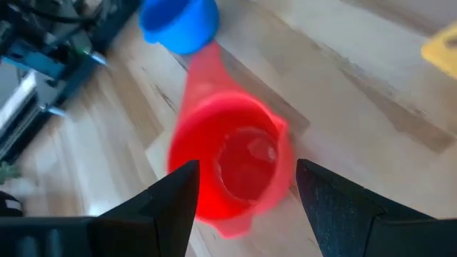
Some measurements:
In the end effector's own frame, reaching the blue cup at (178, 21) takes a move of 56 mm left, 77 mm up and 130 mm forward.
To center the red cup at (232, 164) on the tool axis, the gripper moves 9 mm left and 32 mm down.
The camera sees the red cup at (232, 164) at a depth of 183 mm.
